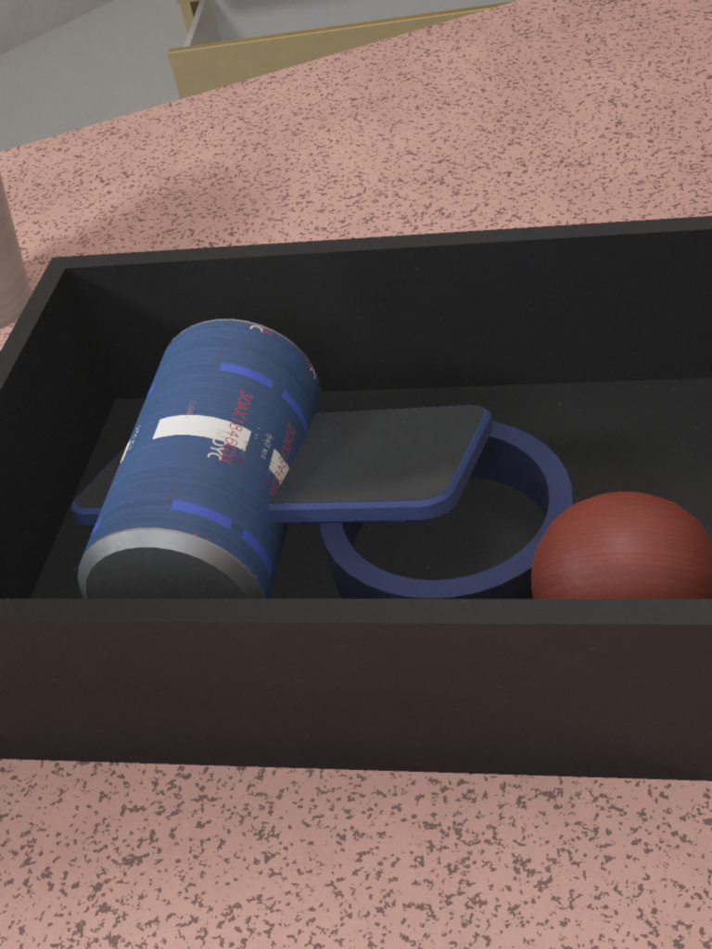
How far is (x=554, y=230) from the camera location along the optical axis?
49.0 centimetres

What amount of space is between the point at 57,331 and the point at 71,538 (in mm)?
86

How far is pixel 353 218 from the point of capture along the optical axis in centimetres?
66.4

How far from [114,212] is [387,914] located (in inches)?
18.05

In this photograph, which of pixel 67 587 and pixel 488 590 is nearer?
pixel 488 590

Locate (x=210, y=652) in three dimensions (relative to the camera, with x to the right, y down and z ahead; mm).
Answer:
(-44, 54, 381)

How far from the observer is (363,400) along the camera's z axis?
54.8cm

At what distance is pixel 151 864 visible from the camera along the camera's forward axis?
1.317ft

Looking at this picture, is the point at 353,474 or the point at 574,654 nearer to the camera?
the point at 574,654

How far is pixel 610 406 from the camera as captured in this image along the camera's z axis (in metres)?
0.518

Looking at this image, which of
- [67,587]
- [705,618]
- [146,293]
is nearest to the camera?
[705,618]

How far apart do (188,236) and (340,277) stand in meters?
0.191

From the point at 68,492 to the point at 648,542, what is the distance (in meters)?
0.254

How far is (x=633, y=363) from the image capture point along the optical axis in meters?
0.522

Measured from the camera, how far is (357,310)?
1.716 ft

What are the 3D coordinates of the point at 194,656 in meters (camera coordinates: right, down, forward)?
(-0.049, 0.055, 0.384)

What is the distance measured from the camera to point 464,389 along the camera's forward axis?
21.32 inches
